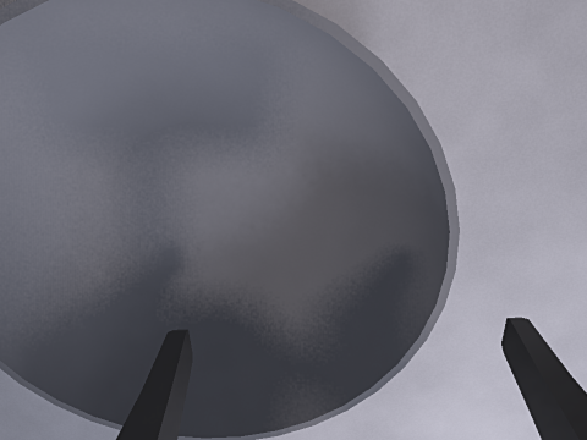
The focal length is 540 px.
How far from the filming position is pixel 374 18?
17.0cm

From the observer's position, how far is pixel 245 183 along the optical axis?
0.195m

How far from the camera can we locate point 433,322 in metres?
0.180

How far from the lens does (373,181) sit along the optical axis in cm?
18.2

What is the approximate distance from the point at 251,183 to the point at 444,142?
70 mm

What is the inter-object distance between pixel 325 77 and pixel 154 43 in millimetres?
52

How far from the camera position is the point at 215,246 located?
20.8 centimetres

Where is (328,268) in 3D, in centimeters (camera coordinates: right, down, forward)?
(1.3, 1.9, 20.8)

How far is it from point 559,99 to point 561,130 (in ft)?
0.037

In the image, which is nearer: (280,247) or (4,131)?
(4,131)

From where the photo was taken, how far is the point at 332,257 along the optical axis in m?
0.206

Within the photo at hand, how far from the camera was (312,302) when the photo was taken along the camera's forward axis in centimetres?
21.4

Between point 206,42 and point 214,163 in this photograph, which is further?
point 214,163

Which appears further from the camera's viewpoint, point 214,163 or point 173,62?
point 214,163

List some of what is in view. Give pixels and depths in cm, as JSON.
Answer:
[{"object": "bowl", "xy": [184, 208], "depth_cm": 20.0}]

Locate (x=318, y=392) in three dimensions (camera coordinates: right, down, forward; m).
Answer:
(0.010, 0.067, 0.208)

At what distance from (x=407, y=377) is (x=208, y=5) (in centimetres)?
18.0

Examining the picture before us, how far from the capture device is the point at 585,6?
0.167 metres
